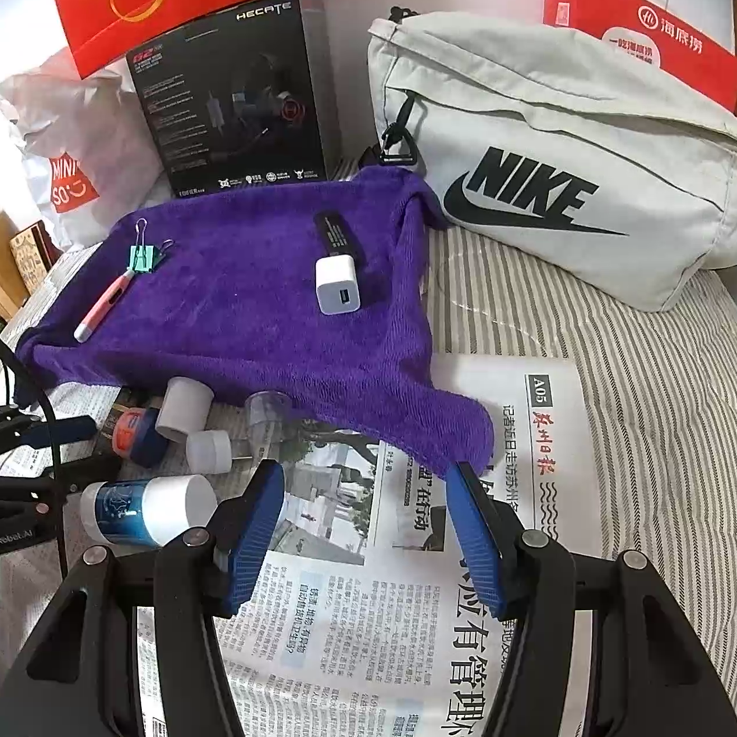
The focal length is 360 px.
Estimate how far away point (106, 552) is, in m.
0.06
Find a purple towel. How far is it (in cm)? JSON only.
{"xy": [230, 315], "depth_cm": 24.3}
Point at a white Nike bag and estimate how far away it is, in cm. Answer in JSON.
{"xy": [556, 145], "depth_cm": 17.7}
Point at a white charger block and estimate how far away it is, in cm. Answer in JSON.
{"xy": [336, 281], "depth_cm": 21.3}
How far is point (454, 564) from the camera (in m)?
0.14
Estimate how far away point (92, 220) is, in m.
0.33
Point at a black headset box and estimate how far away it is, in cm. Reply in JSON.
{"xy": [236, 95], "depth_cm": 26.6}
